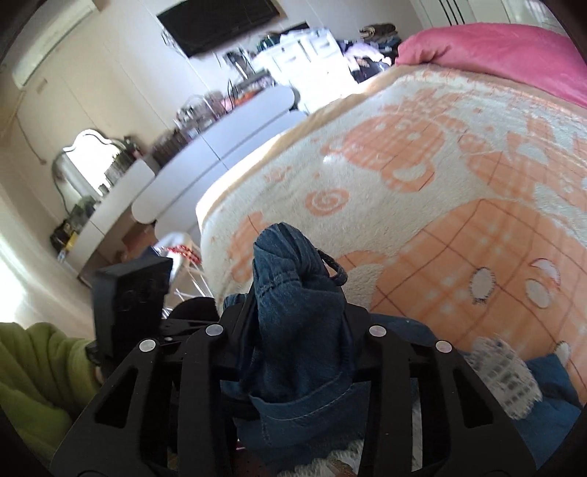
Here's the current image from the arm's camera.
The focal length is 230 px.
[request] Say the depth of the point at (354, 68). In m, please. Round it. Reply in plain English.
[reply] The point at (354, 68) has a depth from the camera of 1.24 metres.
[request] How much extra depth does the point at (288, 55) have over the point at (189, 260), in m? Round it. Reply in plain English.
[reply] With the point at (189, 260) set to zero depth, the point at (288, 55) sits at 0.52 metres.
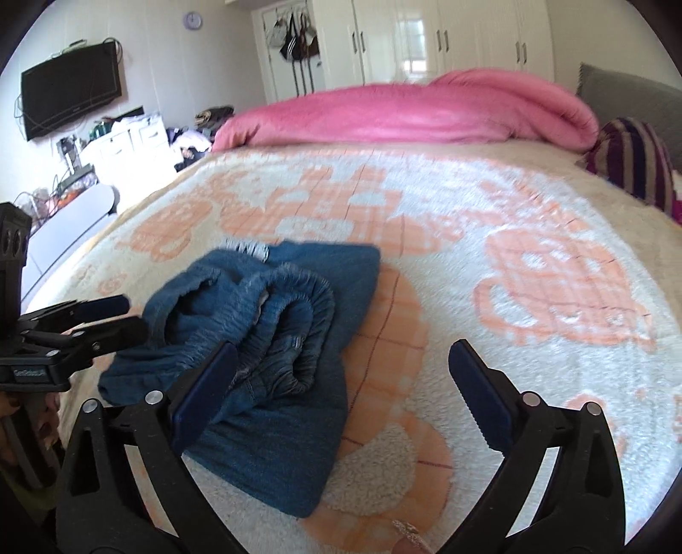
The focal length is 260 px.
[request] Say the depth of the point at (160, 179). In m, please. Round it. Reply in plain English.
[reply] The point at (160, 179) has a depth from the camera of 1.29 metres.
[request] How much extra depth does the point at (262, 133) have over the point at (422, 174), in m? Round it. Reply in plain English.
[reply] With the point at (422, 174) set to zero depth, the point at (262, 133) sits at 0.34 metres.
